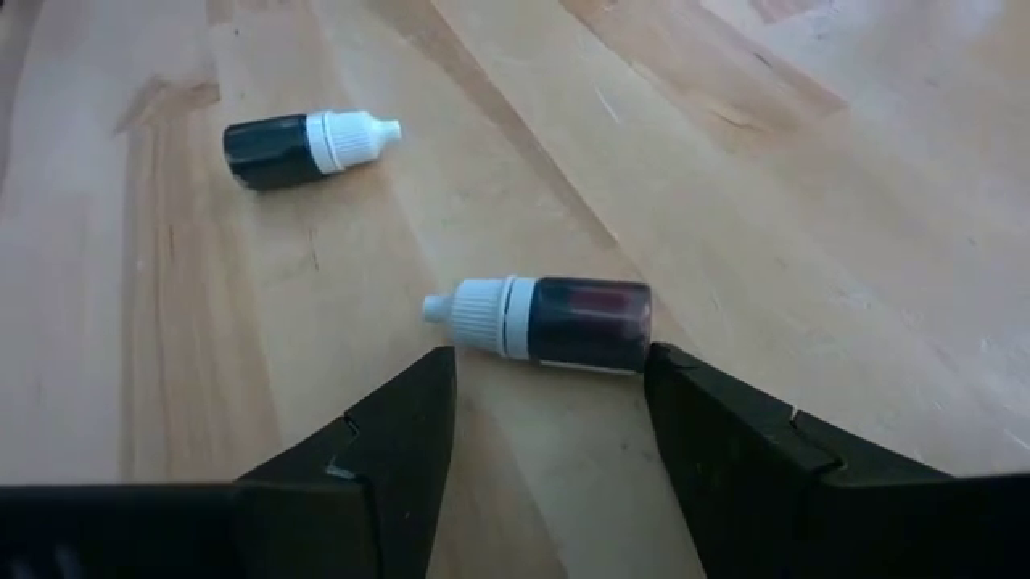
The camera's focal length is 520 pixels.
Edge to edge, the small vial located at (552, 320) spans 1.2 cm.
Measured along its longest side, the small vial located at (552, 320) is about 3.5 cm.
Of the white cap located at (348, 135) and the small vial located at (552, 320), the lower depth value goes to the small vial.
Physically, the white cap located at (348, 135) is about 1.4 cm in length.
